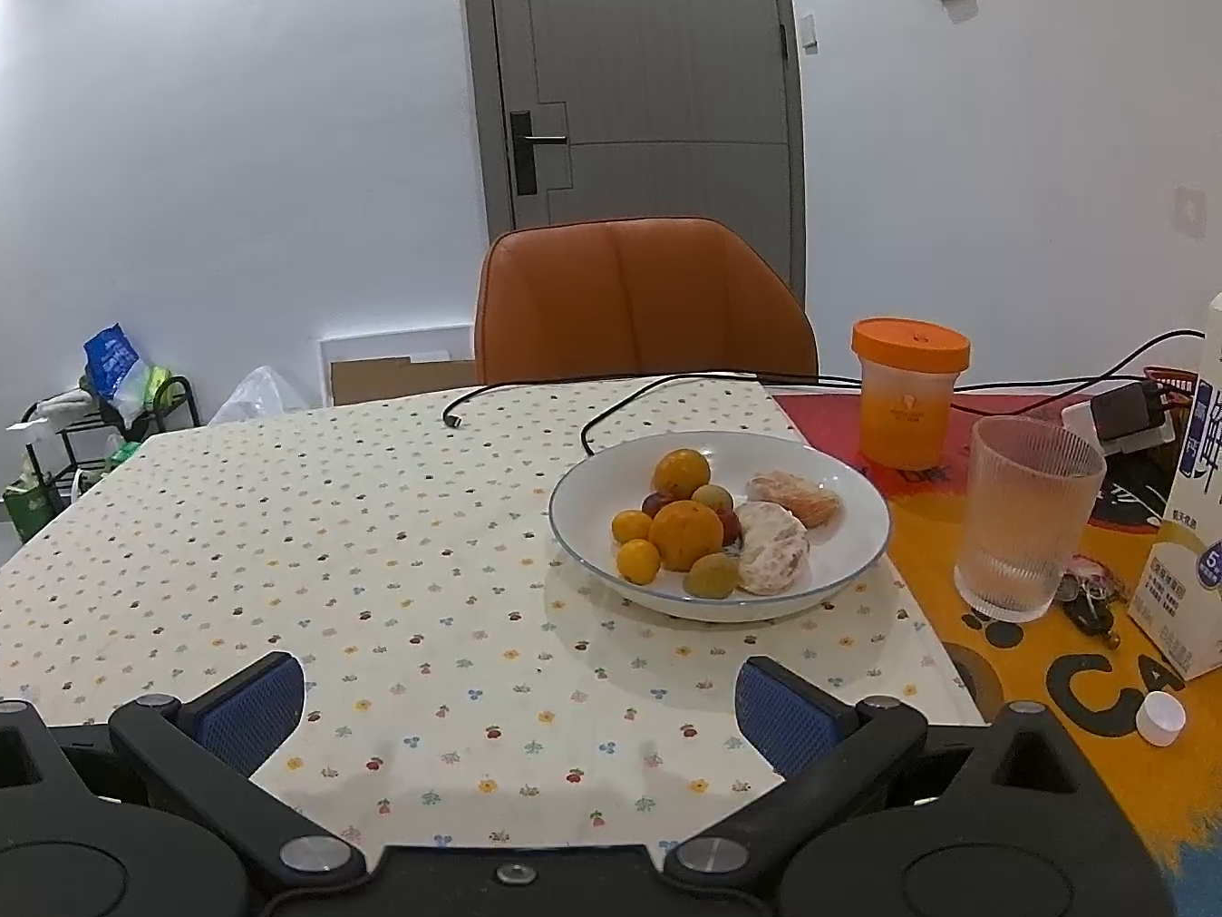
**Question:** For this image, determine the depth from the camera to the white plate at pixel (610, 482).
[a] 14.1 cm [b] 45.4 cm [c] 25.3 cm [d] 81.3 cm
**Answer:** b

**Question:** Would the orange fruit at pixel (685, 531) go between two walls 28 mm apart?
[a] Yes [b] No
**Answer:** b

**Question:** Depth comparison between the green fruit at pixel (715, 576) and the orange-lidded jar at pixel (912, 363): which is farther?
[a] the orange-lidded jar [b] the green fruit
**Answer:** a

